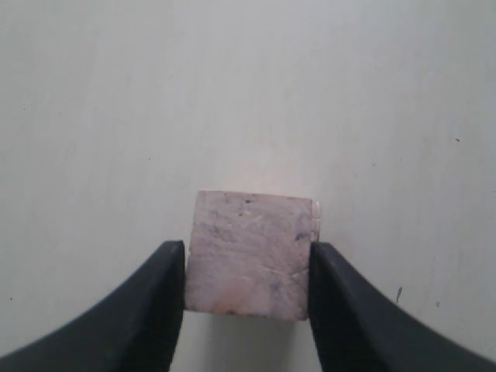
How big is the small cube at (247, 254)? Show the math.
Physical size ~ 4.0 cm
Opposite edges: (190, 249), (307, 260)
Size in pixels = sqrt((307 - 190)**2 + (260 - 249)**2) = 118 px
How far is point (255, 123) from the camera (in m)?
0.373
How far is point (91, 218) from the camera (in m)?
0.370
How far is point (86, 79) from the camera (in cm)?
39.9
